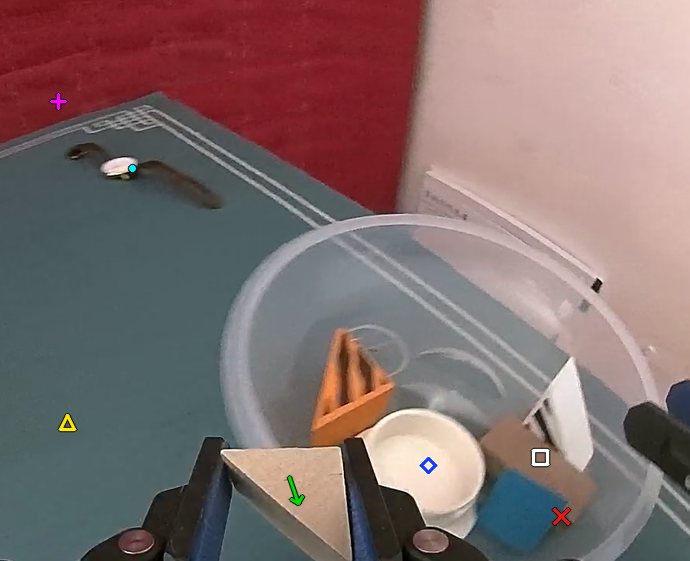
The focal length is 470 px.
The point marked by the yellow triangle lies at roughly 188 mm from the camera.
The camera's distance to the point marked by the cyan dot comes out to 357 mm.
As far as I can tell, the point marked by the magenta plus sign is 437 mm from the camera.
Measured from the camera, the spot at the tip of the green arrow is 92 mm away.
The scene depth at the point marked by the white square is 194 mm.
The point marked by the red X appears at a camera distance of 173 mm.
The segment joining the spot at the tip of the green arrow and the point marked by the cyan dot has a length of 342 mm.
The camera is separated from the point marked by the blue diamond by 179 mm.
